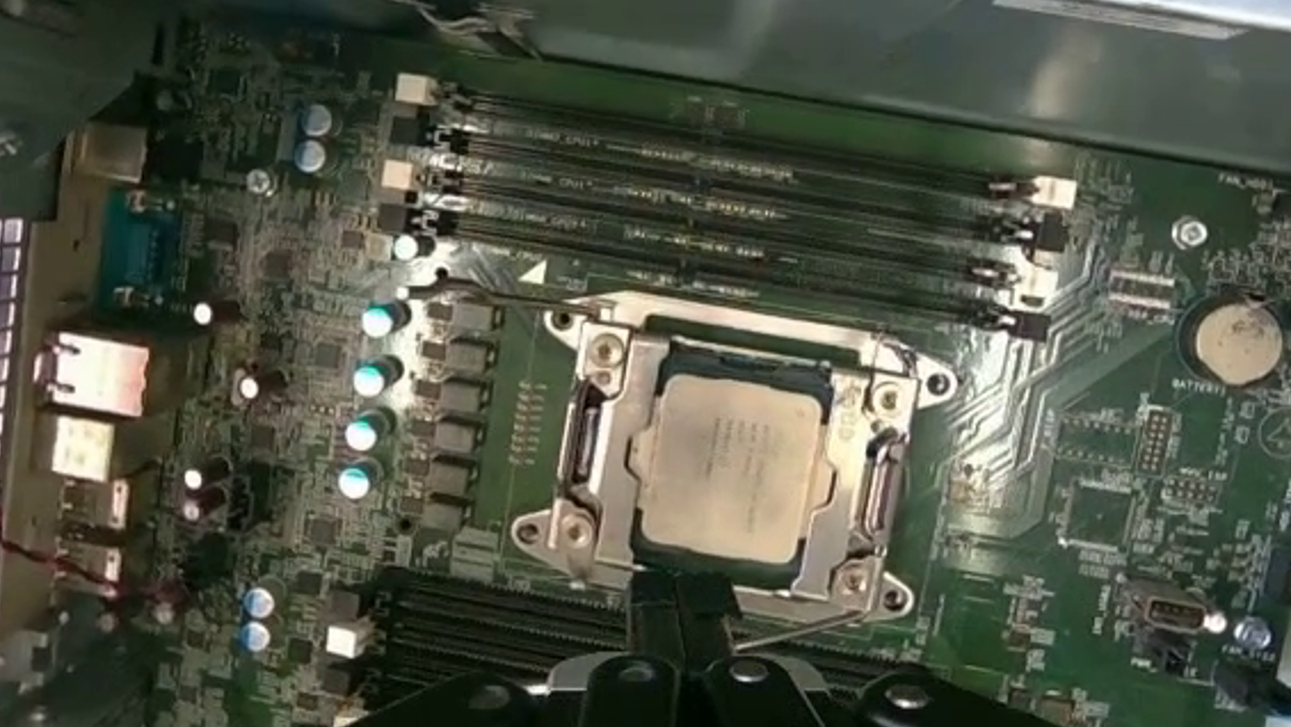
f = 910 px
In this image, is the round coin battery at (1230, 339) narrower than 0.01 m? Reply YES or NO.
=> NO
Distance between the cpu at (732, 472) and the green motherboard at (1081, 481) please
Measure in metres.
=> Around 0.088 m
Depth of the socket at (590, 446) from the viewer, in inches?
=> Around 8.9 in
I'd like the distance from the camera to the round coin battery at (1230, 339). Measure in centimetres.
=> Around 21.4 cm
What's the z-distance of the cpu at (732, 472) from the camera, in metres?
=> Around 0.222 m
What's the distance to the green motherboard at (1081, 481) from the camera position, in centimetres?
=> Around 22.5 cm
